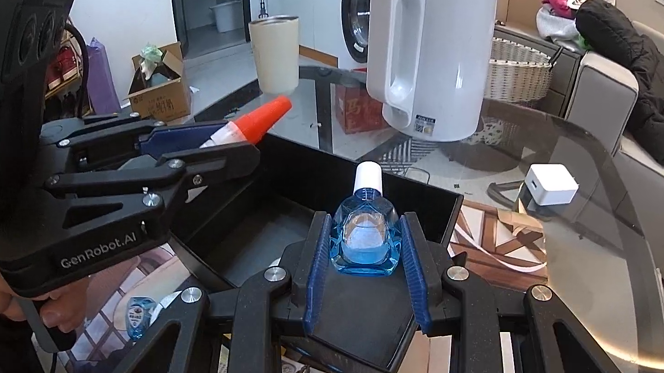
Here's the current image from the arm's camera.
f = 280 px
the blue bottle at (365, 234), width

2.8 centimeters.

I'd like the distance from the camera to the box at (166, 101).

117.2 centimeters.

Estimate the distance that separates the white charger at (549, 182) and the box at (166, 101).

155.3 centimeters.

